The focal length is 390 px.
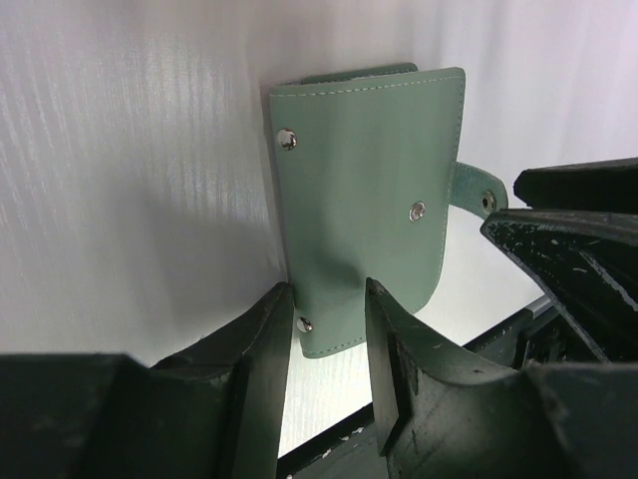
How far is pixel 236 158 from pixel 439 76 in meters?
0.080

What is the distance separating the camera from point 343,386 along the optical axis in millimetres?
195

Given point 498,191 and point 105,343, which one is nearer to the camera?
point 105,343

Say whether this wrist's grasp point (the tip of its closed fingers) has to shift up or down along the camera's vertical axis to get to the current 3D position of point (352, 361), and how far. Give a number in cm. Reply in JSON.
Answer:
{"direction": "down", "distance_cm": 4.1}

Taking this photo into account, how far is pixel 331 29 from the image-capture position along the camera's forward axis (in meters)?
0.133

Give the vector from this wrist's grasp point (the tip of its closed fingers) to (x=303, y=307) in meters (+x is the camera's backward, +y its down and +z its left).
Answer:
(-0.003, 0.007, 0.009)

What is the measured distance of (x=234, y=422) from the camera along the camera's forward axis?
0.062 meters

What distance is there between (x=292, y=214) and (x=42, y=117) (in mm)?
74

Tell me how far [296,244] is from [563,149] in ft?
0.795

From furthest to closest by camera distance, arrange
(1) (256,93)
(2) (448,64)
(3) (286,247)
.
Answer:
(2) (448,64), (3) (286,247), (1) (256,93)

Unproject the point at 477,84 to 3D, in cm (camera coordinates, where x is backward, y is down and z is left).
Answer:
(-19.4, -7.8, -7.7)

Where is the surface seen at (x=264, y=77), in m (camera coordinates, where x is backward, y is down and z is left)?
(-0.123, -0.052, 0.019)

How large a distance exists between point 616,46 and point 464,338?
247mm

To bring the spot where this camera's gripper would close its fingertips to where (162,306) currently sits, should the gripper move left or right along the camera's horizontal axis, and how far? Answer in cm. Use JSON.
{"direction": "left", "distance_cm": 5.2}

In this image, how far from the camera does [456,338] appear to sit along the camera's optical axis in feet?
0.853

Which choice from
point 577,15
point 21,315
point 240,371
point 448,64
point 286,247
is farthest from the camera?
point 577,15

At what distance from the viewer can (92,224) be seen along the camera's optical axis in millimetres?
104

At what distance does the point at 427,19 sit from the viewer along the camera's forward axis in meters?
0.160

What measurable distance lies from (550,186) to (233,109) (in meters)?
0.128

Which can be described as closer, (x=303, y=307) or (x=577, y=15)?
(x=303, y=307)

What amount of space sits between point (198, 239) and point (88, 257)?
0.103 ft

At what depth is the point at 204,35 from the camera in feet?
0.355

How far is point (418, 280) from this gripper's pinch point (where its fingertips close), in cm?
5.4

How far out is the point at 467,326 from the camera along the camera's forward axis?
0.265m

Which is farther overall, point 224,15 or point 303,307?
point 303,307

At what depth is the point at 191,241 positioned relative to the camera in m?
0.123

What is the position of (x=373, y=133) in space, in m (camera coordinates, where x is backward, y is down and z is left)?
(-0.134, -0.037, -0.017)
